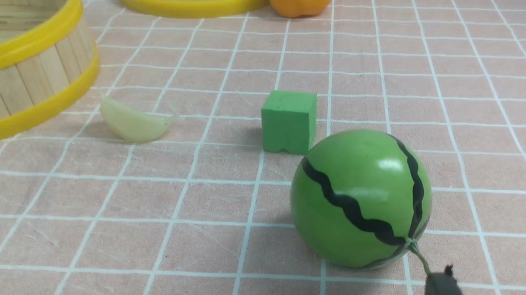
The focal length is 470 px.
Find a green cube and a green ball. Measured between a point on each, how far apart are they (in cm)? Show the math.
Green cube: pixel (289, 112), depth: about 32.6 cm
Green ball: pixel (362, 190), depth: about 22.6 cm
Difference across the image: about 6.8 cm
Depth difference = 32.6 - 22.6 = 10.0 cm
Straight-line distance = sqrt(difference across the image^2 + depth difference^2) = sqrt(6.8^2 + 10.0^2) = 12.1 cm
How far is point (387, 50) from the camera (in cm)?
47.6
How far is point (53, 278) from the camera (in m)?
0.266
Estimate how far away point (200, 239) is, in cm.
28.7
